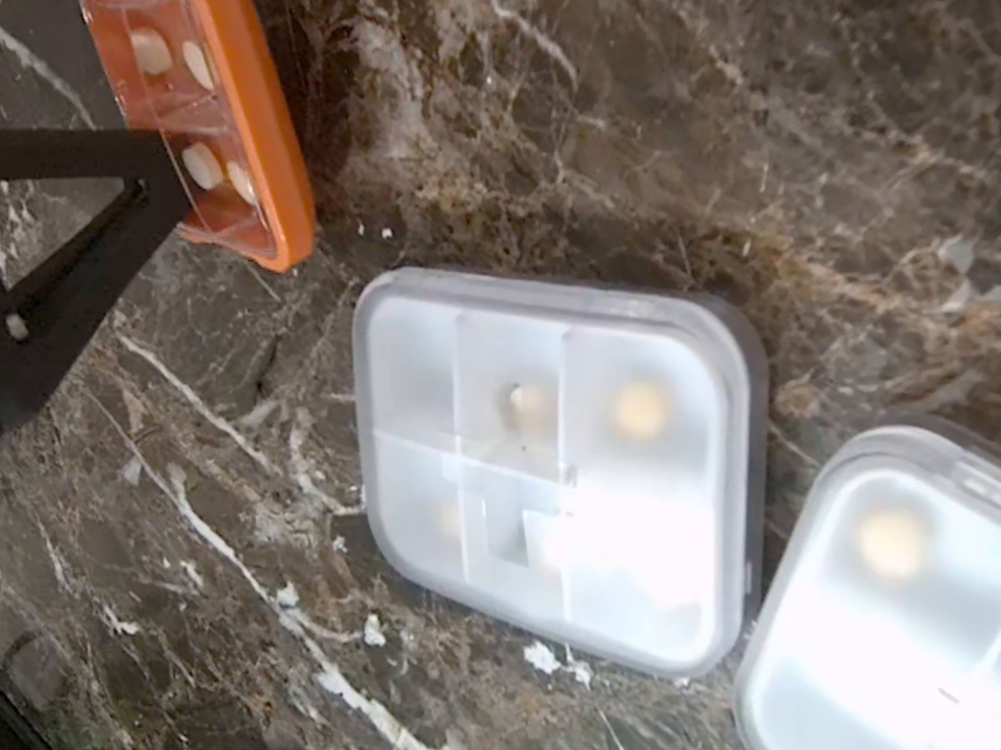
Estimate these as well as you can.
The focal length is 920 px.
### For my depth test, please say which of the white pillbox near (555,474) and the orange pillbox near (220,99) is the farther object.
orange pillbox

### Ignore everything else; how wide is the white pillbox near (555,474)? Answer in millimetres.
69

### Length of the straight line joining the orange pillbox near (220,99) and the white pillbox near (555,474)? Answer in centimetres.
11

